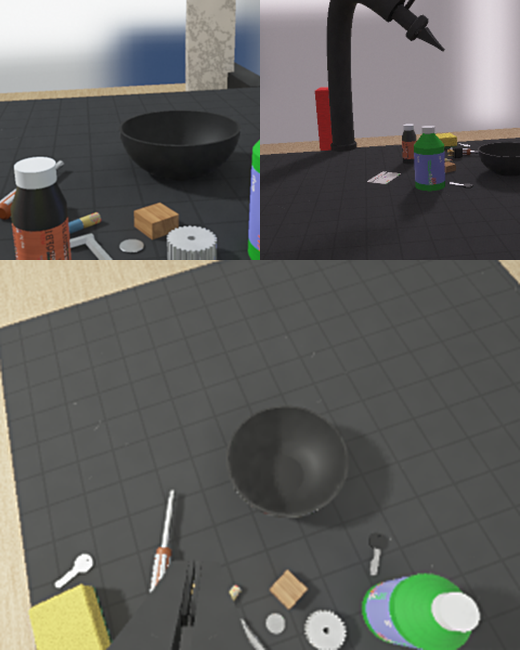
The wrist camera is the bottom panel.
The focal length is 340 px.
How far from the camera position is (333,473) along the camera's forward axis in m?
0.46

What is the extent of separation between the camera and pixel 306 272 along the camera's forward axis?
656mm

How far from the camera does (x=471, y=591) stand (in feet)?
1.41

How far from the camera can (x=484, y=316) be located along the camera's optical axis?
0.62 m

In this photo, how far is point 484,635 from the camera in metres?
0.41

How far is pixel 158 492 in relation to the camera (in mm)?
467

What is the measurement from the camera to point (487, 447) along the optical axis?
1.690ft

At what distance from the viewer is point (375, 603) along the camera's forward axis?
1.233ft

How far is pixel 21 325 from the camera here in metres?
0.59

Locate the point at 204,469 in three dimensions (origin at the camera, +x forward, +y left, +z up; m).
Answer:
(0.485, 0.083, -0.025)
